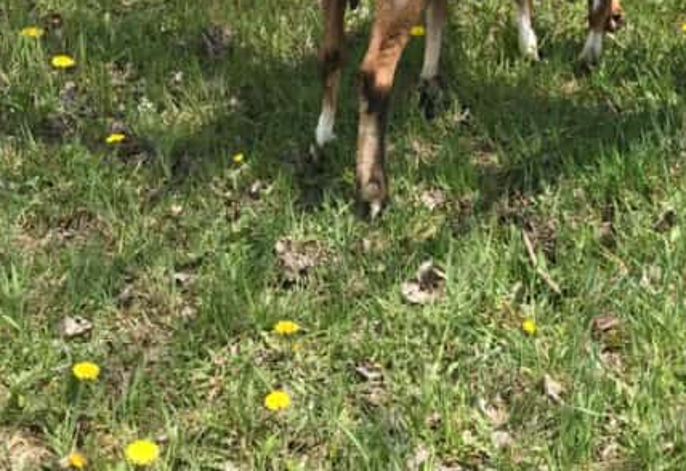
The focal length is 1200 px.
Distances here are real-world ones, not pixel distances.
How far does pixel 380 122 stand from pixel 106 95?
155 centimetres

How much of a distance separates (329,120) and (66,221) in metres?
1.09

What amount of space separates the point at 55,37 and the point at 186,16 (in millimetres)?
635

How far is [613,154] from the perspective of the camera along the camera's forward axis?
14.8 ft

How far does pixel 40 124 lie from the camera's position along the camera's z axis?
5369mm

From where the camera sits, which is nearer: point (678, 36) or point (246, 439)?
point (246, 439)

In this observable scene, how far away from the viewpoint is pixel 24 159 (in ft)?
16.5

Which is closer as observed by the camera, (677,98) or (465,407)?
(465,407)

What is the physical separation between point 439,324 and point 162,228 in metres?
1.21

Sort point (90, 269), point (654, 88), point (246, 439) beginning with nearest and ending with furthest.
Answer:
point (246, 439) → point (90, 269) → point (654, 88)

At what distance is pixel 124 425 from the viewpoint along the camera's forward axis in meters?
3.78

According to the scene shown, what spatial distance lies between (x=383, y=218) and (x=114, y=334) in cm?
108

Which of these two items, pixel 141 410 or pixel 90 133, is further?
pixel 90 133

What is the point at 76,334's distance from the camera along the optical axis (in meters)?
4.13

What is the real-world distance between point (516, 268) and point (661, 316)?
0.58 m

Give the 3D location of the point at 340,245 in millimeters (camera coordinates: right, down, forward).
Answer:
(-5, 35, 4430)

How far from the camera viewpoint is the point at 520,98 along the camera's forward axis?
5278 mm

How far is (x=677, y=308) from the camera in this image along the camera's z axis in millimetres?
3844

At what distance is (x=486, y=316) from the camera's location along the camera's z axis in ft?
13.2

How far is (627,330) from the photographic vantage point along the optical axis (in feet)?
12.7

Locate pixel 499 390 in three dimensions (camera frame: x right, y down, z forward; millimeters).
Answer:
(490, 481, 3779)

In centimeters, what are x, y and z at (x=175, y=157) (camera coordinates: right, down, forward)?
(-69, -33, 508)

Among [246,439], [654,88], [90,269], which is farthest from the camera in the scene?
[654,88]
